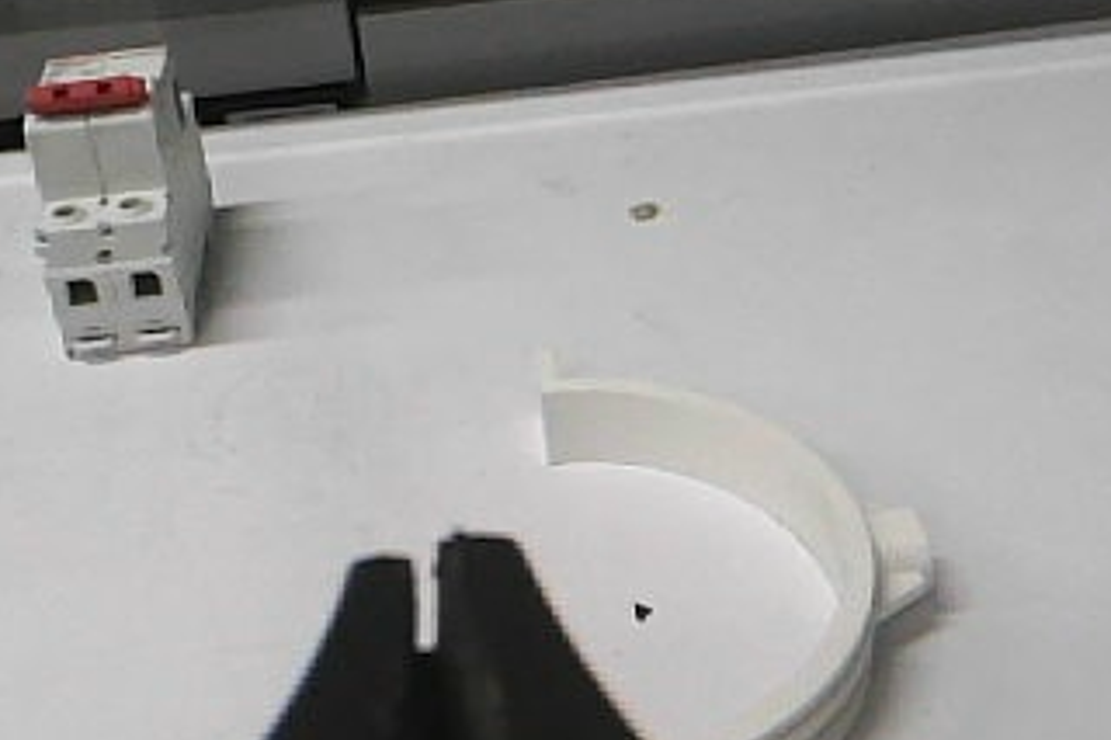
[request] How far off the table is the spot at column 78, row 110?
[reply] The spot at column 78, row 110 is 7.0 cm above the table.
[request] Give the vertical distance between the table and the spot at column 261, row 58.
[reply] The spot at column 261, row 58 is 2.4 cm above the table.
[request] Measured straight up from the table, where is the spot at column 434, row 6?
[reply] The spot at column 434, row 6 is 3.3 cm above the table.
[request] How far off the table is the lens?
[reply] The lens's height over the table is 26.0 cm.
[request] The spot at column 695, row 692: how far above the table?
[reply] The spot at column 695, row 692 is 0.0 cm above the table.
